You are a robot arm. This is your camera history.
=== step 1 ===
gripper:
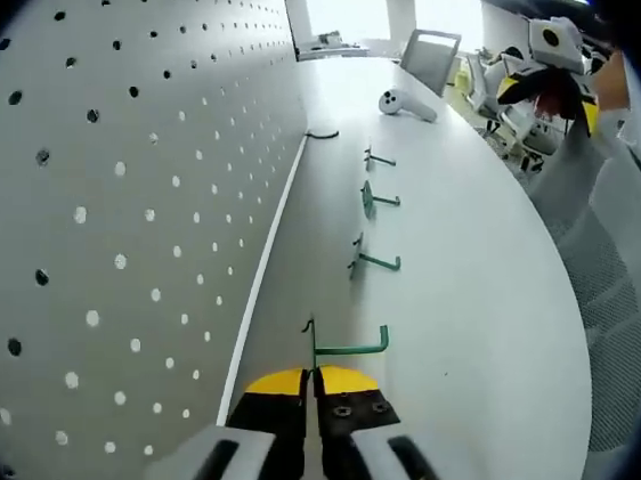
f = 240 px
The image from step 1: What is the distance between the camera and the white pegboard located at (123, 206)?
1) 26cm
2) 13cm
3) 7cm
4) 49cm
3) 7cm
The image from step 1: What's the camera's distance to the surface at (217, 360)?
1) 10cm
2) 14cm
2) 14cm
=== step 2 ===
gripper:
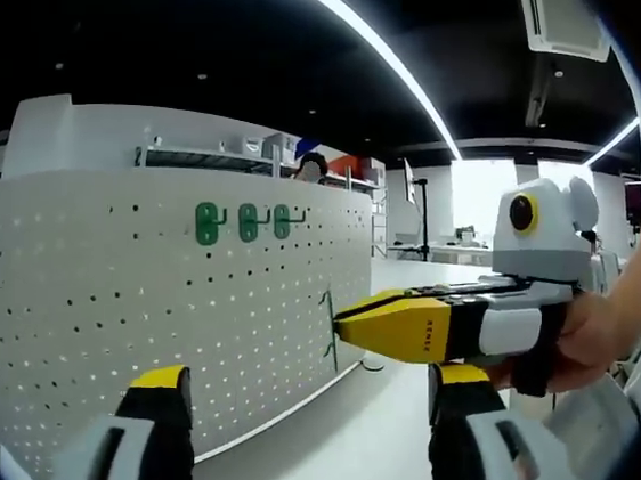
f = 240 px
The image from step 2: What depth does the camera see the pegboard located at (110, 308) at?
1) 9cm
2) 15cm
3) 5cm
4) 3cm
2) 15cm
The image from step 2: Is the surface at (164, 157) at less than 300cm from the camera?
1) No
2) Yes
2) Yes
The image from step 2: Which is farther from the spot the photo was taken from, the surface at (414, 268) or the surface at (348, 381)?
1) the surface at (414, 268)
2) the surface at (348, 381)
1) the surface at (414, 268)
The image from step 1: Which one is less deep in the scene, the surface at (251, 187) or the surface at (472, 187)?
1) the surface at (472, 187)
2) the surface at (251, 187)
2) the surface at (251, 187)
